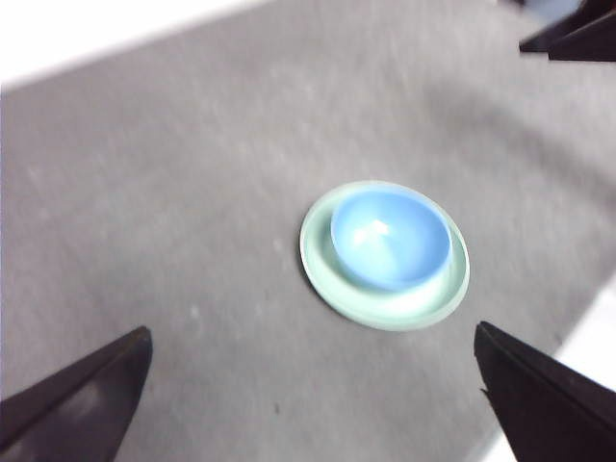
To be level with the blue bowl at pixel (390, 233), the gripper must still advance forty centimetres.
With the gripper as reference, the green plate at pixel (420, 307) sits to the right.
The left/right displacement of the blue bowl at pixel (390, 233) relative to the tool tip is nine centimetres right.
